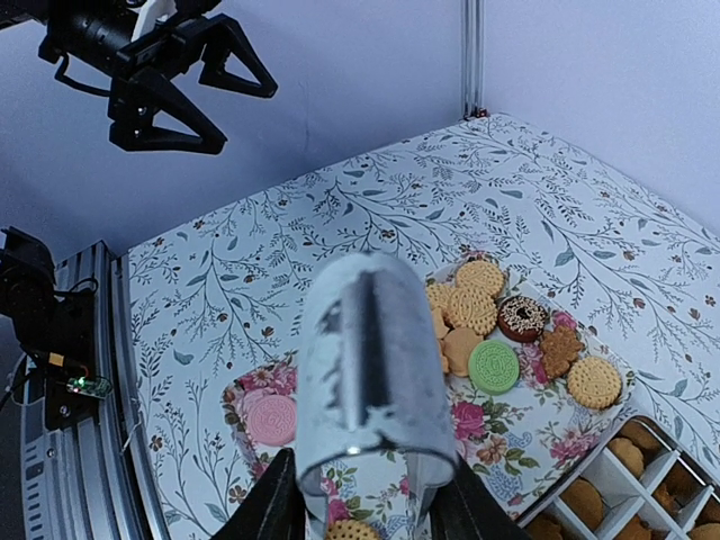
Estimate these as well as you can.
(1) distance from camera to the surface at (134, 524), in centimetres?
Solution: Approx. 22.4 centimetres
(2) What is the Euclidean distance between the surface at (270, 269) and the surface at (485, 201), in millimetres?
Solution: Approx. 278 millimetres
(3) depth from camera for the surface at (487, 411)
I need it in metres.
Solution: Approx. 0.271 metres
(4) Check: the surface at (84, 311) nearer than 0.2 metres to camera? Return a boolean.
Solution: False
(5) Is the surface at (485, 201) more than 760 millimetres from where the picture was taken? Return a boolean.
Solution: False
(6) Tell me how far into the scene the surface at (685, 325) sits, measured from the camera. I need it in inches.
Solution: Approx. 11.5 inches
